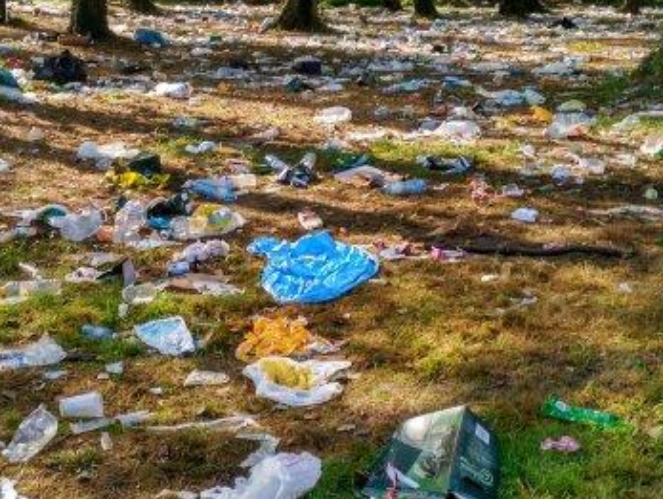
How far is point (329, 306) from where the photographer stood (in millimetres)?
4047

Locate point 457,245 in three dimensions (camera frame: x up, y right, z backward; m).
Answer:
(0.02, 0.60, -4.77)

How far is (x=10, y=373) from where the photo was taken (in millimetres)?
3433

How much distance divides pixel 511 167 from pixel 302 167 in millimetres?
1330

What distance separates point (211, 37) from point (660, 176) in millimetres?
10190

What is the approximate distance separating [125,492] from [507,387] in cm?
129

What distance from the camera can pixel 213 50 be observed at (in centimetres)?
1321

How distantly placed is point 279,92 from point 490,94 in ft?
6.62

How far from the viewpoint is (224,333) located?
3.78m

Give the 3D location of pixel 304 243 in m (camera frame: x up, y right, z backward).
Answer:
(0.03, -0.13, -4.62)

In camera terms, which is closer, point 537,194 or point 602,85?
point 537,194

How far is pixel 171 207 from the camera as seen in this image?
17.3ft

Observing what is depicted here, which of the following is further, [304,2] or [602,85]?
[304,2]

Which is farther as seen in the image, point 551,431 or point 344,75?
point 344,75

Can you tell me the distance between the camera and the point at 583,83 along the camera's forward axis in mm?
10040

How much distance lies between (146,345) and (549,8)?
23689mm

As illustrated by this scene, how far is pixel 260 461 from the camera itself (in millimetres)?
2830

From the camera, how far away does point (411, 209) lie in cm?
543

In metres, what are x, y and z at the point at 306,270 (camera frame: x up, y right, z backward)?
(-0.09, -0.11, -4.36)

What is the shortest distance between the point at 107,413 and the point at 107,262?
1.49 metres

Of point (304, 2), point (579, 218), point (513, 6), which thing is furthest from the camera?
point (513, 6)

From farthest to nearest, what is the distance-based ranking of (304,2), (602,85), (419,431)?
(304,2), (602,85), (419,431)

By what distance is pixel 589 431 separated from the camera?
9.71 ft
